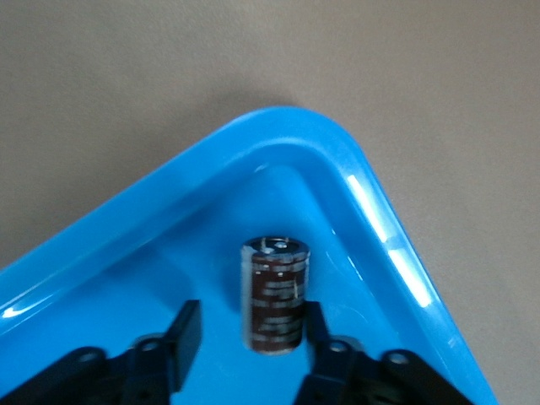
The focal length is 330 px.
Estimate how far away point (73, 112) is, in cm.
14.3
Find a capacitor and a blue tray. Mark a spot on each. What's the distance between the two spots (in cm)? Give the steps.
Capacitor: pixel (275, 290), depth ≈ 13.2 cm
Blue tray: pixel (371, 203), depth ≈ 12.5 cm
Difference in the image plane ≈ 5.1 cm
Depth difference = 13.2 − 12.5 = 0.7 cm
Distance = √(difference in the image plane² + depth difference²) = √(5.1² + 0.7²) = 5.1 cm
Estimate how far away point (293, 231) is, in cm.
15.5
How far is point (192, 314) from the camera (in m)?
0.146
